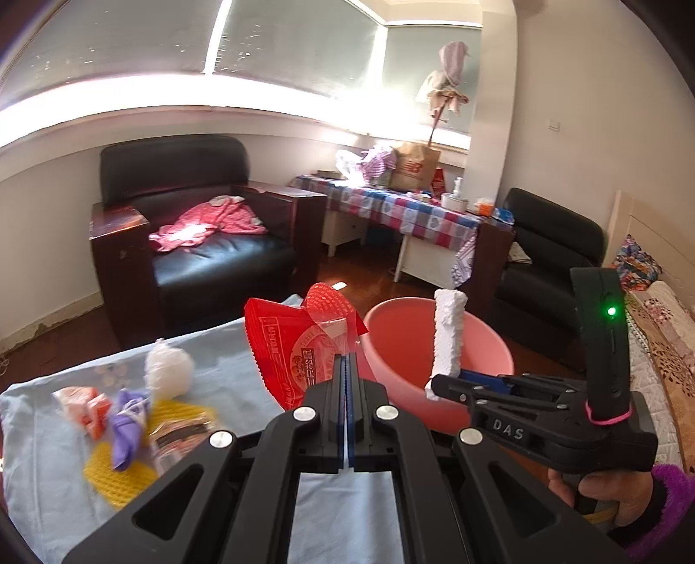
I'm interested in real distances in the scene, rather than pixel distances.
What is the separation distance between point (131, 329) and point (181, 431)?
2.201 ft

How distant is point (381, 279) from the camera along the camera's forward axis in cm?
169.8

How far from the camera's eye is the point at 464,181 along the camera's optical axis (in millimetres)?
1667

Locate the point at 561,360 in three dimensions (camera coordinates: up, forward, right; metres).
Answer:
(-0.364, 1.091, 1.202)

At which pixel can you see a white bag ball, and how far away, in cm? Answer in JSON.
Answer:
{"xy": [170, 369], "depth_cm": 22.8}

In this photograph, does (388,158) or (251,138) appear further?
(388,158)

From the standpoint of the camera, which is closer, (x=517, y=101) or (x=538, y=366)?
(x=538, y=366)

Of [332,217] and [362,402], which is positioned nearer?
[362,402]

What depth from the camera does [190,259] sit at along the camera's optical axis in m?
0.802

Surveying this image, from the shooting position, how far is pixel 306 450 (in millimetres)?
66

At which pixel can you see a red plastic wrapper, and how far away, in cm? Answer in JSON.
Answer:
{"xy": [296, 343], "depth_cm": 14.3}

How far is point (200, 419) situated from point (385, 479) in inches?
7.02

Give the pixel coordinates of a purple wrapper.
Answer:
(128, 417)

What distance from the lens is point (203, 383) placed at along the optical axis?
273 millimetres

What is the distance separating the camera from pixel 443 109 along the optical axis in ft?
4.918

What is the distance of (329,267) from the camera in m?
1.737

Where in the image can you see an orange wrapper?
[85,406]

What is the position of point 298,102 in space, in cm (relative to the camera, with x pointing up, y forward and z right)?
(129.7, 143.9, -31.6)

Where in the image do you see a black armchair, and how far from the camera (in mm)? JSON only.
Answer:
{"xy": [224, 271], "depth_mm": 824}

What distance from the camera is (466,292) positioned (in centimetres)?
134.5

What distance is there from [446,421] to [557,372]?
1309mm

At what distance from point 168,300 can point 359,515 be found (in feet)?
2.488
